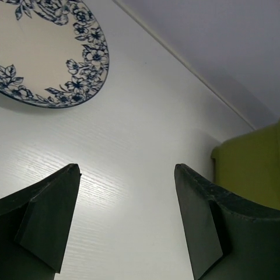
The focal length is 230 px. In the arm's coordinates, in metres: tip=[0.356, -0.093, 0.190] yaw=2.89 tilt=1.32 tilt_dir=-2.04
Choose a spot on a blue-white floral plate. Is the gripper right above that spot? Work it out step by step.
Blue-white floral plate: at (29, 52)
Spot straight below the gripper: (38, 195)
Error right in the picture: about -0.043 m
Error up in the picture: about 0.184 m
Picture right, in the arm's axes = (cos(yaw), sin(yaw)) = (cos(2.89), sin(2.89)) = (-0.969, 0.249)
Picture up, in the arm's axes = (-sin(yaw), cos(yaw)) = (-0.249, -0.969)
Move = error right * picture right + error up * picture up = -0.043 * (-0.969, 0.249) + 0.184 * (-0.249, -0.969) = (-0.004, -0.189) m
Target = tip + move = (0.356, -0.093) + (-0.004, -0.189) = (0.352, -0.282) m
Distance to move = sqrt((-0.004)^2 + (-0.189)^2) = 0.189 m
Lined up (within 0.02 m)? 0.189 >= 0.02, so no
